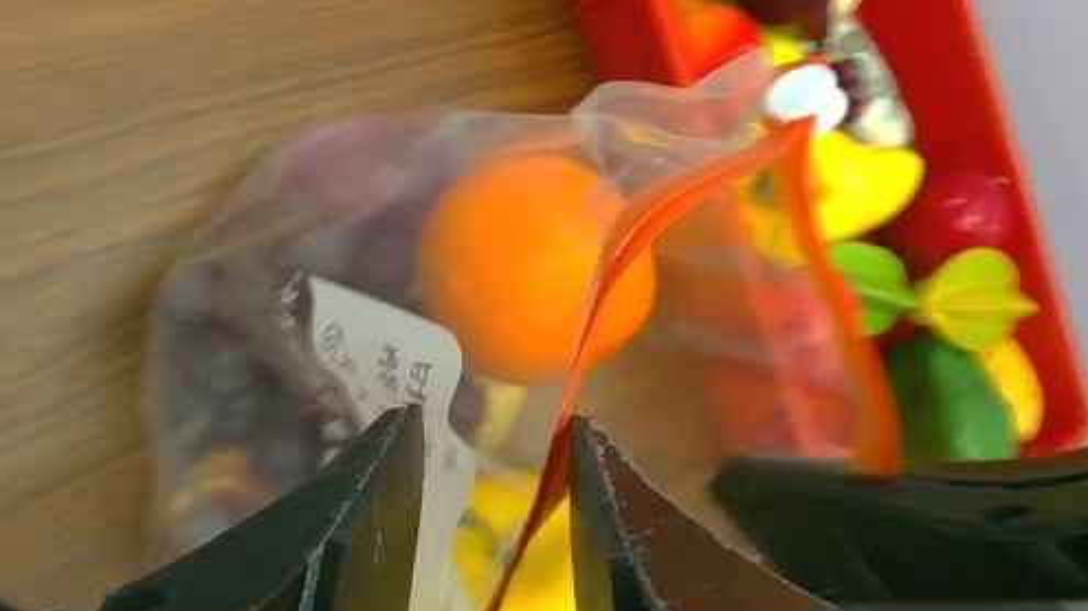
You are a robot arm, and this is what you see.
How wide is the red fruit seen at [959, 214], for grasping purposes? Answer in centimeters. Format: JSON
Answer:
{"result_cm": 8.2}
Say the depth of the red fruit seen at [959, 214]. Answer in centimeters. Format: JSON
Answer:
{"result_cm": 54.7}
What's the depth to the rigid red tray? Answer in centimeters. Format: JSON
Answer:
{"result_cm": 57.8}
